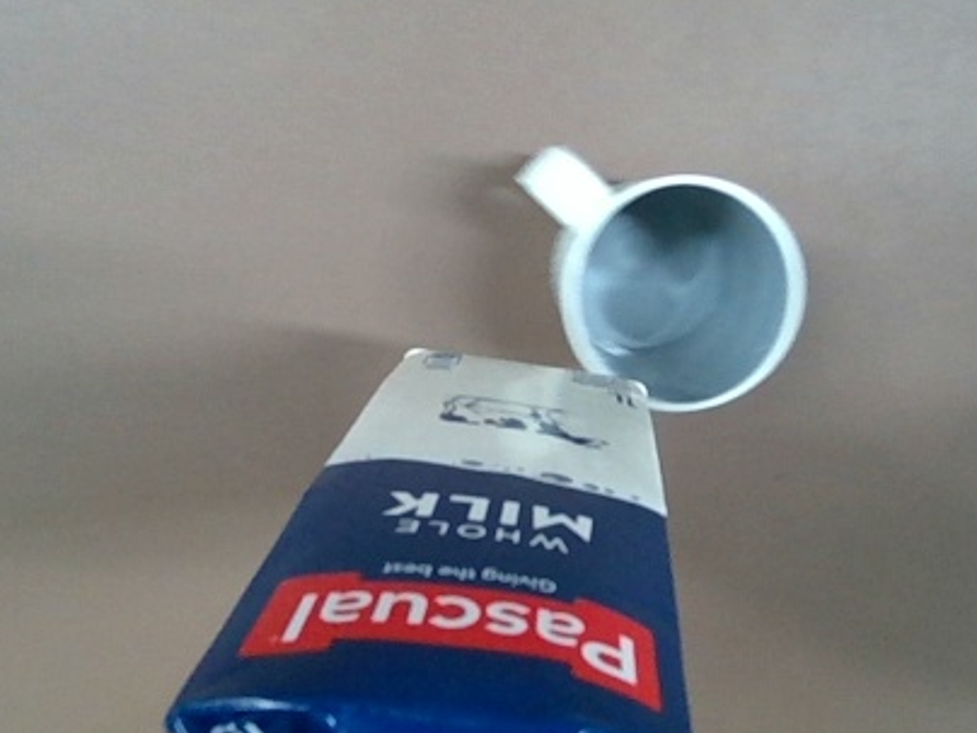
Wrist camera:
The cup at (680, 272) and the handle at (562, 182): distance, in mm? ~65mm
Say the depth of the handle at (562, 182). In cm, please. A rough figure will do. I'd estimate 40cm.
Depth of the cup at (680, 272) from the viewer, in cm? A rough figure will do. Looks like 41cm.
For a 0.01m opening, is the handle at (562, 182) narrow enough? nope
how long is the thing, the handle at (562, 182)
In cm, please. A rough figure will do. Looks like 4cm.
